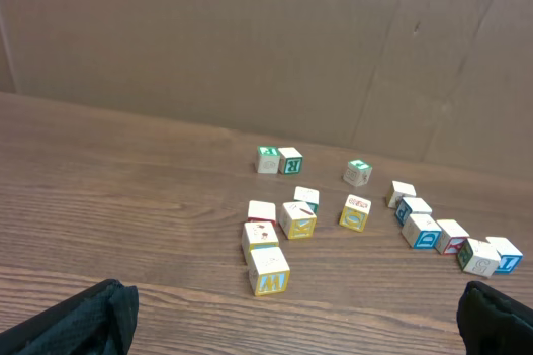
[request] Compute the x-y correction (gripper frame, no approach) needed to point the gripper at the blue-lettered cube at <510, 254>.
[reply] right: 10.2 inches, down: 6.5 inches
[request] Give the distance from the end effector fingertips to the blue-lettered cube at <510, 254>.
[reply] 15.1 inches
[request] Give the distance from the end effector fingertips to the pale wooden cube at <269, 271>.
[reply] 7.8 inches
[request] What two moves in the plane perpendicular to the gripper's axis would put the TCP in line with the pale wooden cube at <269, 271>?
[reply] left: 0.5 inches, down: 4.9 inches
